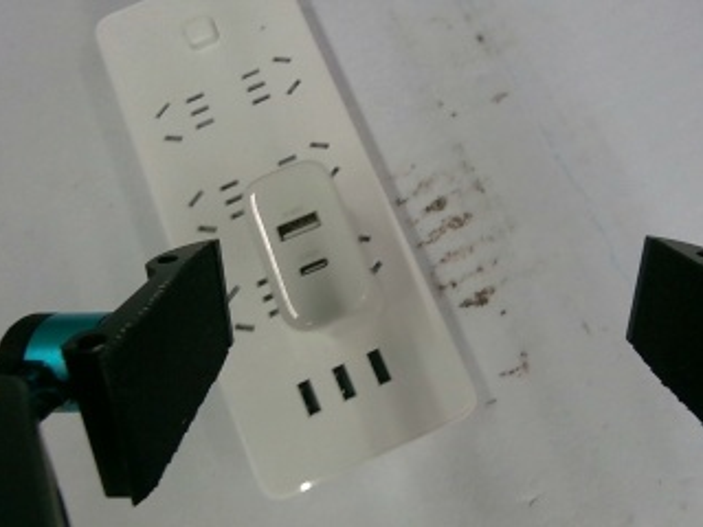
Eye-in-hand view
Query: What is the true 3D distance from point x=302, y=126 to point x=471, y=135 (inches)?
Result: roughly 3.1 inches
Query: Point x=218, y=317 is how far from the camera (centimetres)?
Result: 9.8 centimetres from the camera.
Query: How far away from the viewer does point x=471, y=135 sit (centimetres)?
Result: The depth is 21.7 centimetres.
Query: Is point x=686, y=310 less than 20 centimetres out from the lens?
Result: Yes.
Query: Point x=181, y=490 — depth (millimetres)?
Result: I'd estimate 203 millimetres.
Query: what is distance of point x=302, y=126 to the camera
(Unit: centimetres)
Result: Approximately 19.5 centimetres.
